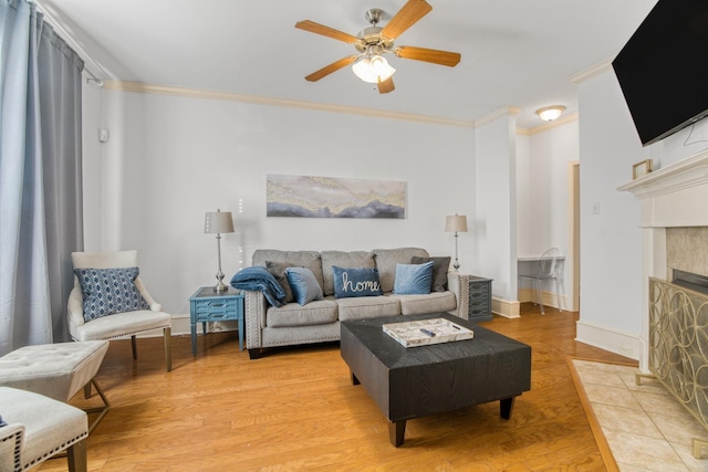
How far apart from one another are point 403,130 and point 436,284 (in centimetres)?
208

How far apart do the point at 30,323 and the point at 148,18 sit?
229 centimetres

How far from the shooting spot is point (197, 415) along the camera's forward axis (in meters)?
2.06

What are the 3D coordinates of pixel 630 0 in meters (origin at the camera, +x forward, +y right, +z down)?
(2.26, 1.85, -1.58)

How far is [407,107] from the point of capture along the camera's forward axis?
13.9 feet

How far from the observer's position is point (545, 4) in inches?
90.6

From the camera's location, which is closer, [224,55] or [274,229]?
[224,55]

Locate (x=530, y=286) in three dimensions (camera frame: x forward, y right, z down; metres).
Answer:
(5.12, 2.67, 0.77)

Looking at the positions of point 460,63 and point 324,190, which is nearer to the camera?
point 460,63

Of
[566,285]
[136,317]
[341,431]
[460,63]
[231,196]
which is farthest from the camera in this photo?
[566,285]

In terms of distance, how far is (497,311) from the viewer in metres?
4.45

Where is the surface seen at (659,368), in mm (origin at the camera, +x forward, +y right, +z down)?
(2229, 2017, 876)

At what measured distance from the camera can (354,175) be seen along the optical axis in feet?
13.9

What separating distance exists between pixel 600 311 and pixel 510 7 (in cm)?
276

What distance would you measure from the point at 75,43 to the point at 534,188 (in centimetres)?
557

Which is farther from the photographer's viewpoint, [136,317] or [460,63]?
[460,63]

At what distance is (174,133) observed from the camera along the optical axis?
366cm

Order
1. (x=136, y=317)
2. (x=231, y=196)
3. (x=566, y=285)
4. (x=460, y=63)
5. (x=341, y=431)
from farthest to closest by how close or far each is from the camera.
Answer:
1. (x=566, y=285)
2. (x=231, y=196)
3. (x=460, y=63)
4. (x=136, y=317)
5. (x=341, y=431)

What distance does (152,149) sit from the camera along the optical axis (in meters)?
3.61

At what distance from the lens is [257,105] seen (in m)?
3.89

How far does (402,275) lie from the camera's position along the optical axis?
3.71m

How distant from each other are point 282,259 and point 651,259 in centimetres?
313

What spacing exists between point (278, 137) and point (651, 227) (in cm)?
356
